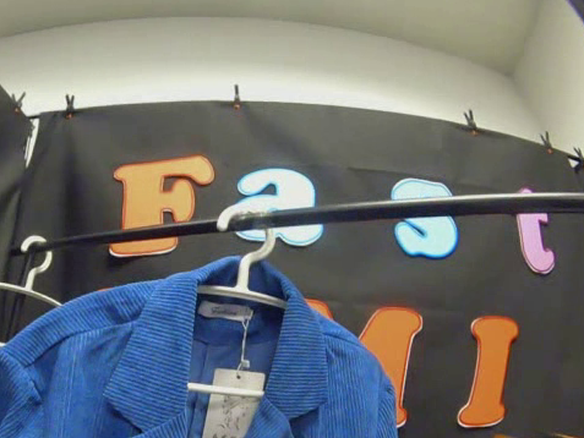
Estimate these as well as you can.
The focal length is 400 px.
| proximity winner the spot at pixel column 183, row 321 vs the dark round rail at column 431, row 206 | the spot at pixel column 183, row 321 |
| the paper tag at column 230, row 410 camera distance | 325 mm |
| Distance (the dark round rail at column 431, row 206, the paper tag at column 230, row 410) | 277 mm |
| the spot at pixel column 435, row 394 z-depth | 808 mm |
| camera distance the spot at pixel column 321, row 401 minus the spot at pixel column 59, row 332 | 61 mm |
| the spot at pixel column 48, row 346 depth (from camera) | 249 mm |
